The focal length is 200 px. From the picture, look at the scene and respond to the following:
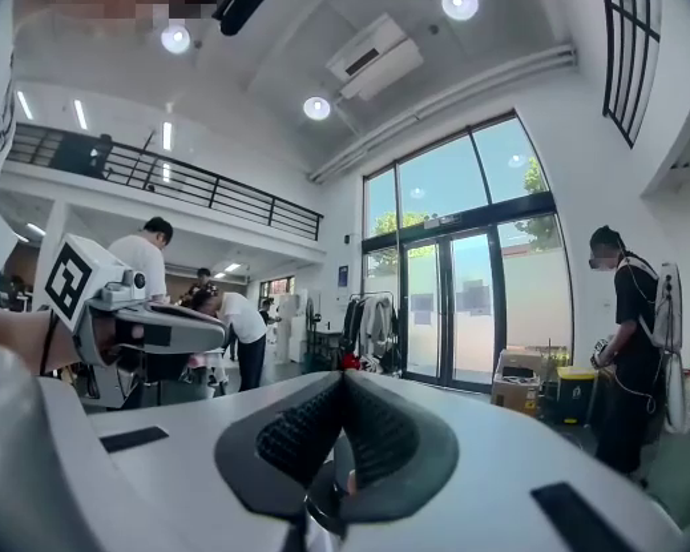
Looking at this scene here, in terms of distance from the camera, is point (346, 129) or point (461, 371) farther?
point (346, 129)

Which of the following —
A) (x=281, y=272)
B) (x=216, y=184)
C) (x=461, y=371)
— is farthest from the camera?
(x=281, y=272)

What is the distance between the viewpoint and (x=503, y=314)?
283.3 centimetres

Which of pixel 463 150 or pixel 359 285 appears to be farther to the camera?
pixel 359 285

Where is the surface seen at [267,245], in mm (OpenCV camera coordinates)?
(-2088, -828, 5205)

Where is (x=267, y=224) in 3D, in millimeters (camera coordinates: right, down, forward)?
(-2212, -1490, 5458)

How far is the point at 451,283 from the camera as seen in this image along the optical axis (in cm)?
366.9

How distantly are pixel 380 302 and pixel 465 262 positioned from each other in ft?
6.057

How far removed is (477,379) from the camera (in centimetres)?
299.7

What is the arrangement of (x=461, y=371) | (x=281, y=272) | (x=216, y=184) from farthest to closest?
(x=281, y=272) > (x=216, y=184) > (x=461, y=371)

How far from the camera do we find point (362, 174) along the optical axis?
5780 mm

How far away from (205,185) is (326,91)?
395.6 cm

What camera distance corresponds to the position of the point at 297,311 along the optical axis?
6.097 metres

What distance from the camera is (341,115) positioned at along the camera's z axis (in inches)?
177.95

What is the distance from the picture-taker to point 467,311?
3362 millimetres

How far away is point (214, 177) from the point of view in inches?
168.76

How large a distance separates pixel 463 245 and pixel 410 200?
1806 millimetres

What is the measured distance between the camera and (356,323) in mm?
4471

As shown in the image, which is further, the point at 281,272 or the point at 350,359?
the point at 281,272

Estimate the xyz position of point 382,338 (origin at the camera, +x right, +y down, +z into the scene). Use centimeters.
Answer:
(74.3, 124.8, 388.4)

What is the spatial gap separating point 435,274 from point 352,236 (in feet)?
8.164

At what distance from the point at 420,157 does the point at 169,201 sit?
19.979 ft

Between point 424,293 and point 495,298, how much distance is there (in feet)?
4.657
